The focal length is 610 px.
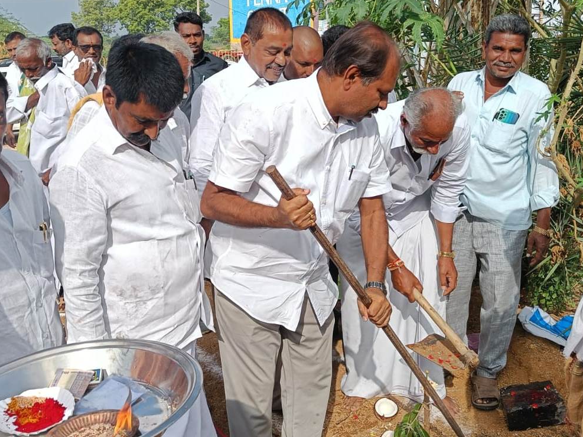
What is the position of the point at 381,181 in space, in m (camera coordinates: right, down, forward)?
(0.43, -0.18, 2.85)

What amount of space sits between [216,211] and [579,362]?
4.99ft

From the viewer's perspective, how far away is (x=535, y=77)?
4838mm

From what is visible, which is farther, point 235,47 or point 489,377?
point 235,47

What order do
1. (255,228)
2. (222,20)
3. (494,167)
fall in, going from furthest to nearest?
(222,20), (494,167), (255,228)

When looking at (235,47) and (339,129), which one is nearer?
(339,129)

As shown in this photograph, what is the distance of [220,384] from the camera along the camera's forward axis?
4097mm

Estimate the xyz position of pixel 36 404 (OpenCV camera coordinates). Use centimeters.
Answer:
(-67, 48, 165)

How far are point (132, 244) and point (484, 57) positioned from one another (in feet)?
8.92

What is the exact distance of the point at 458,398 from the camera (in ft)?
12.8

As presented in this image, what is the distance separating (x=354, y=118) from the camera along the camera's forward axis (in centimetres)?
242

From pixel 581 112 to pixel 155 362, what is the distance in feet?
13.3

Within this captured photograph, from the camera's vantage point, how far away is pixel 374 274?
298 centimetres

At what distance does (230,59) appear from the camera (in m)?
26.0

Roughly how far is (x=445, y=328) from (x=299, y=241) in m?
0.97

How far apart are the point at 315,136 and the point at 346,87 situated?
24 centimetres

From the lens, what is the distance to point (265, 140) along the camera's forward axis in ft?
7.81

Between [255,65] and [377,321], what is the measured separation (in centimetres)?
201

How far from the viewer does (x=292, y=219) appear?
87.4 inches

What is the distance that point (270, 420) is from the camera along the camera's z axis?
274 cm

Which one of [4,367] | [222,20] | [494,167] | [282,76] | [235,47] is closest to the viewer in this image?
[4,367]

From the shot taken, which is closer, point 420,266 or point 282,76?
point 420,266

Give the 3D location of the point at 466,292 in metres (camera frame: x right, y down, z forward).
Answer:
(1.11, 0.46, 3.87)
